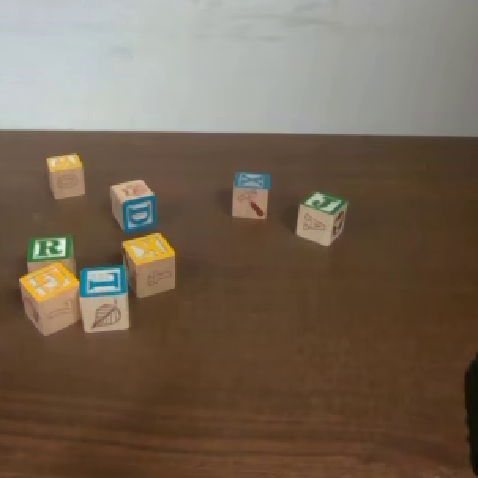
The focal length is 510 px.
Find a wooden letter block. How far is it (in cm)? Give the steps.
Position in the image: (48, 286)
Edges: (39, 268), (65, 328)
Size in the image = √((65 − 39)² + (328 − 268)²) = 65 px
Physical size ≈ 4.3 cm
Distance from the camera = focal length × physical size / size in the image = 510 × 4.3 / 65 = 33.7 cm
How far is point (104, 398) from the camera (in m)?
0.29
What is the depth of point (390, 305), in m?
0.36
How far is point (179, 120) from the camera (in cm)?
64.2
